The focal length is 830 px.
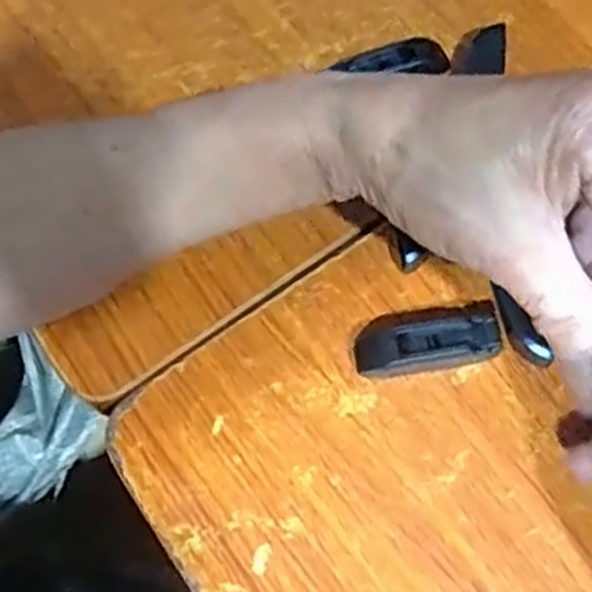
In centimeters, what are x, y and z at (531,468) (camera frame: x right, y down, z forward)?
(9.0, 6.5, 31.1)

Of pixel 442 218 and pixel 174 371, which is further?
pixel 174 371

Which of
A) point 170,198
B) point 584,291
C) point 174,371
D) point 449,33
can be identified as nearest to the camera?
point 584,291

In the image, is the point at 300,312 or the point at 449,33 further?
the point at 449,33

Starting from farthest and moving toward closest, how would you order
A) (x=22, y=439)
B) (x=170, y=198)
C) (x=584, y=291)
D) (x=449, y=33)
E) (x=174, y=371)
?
(x=22, y=439) → (x=449, y=33) → (x=174, y=371) → (x=170, y=198) → (x=584, y=291)

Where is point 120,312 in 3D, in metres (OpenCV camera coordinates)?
(-0.072, 0.007, 0.351)

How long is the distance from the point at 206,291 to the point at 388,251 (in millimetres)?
78

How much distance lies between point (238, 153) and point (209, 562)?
0.148 metres

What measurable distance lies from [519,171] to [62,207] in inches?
6.25

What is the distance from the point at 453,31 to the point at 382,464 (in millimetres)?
209

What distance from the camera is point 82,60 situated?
0.401 meters

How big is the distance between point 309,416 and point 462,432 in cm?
6.0

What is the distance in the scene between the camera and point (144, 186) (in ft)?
0.963

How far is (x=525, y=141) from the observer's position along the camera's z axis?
246mm

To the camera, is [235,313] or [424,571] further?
[235,313]

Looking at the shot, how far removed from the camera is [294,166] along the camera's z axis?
0.926ft

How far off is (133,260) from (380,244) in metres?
0.101

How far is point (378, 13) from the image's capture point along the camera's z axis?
39.6cm

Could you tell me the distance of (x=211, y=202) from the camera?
29.6 centimetres

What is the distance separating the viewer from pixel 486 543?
0.303 meters

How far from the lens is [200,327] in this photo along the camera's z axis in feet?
1.124

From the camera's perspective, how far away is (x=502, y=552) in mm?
301

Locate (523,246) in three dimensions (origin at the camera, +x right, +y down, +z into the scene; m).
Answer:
(0.072, -0.016, 0.256)
